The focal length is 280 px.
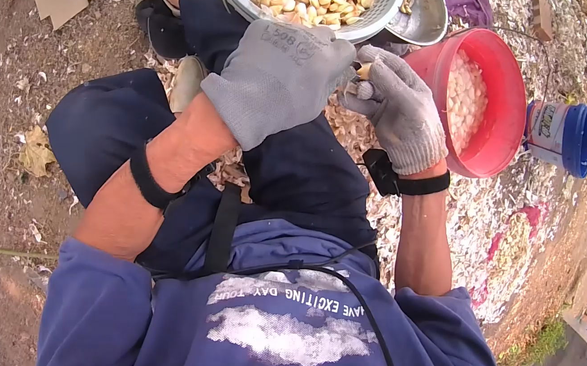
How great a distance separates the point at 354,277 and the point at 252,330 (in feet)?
0.485

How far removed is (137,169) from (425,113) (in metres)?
0.298

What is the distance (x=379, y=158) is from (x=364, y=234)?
0.491ft

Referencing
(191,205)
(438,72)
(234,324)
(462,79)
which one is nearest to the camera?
(234,324)

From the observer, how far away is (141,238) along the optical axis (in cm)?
25.0

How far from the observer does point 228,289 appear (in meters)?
0.258

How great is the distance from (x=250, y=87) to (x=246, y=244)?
0.234 meters

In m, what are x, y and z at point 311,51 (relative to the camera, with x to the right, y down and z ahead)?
(0.016, -0.098, 0.191)

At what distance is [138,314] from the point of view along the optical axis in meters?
0.205

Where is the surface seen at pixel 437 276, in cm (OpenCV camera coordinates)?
(20.8, 13.3, 33.8)

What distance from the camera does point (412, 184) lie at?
12.55 inches

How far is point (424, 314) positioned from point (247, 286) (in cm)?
21.5

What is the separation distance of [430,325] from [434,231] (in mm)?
121

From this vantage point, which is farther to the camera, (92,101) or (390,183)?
(390,183)

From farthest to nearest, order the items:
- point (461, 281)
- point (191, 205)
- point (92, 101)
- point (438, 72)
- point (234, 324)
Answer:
point (461, 281), point (438, 72), point (191, 205), point (92, 101), point (234, 324)

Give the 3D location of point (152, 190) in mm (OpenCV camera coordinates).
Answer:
(-125, 8, 223)

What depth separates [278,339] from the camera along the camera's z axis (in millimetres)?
214

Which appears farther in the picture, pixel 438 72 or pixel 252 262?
pixel 438 72

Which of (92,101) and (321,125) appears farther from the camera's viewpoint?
(321,125)

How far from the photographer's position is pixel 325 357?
0.208 metres

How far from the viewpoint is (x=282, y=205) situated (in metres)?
0.416

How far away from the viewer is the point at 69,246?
0.212 metres

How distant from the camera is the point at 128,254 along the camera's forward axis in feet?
0.831
